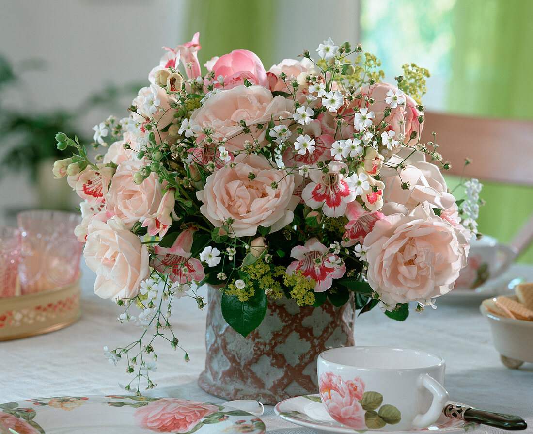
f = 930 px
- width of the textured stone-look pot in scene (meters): 0.134
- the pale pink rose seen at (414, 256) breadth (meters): 0.081
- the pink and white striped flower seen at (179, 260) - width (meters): 0.035
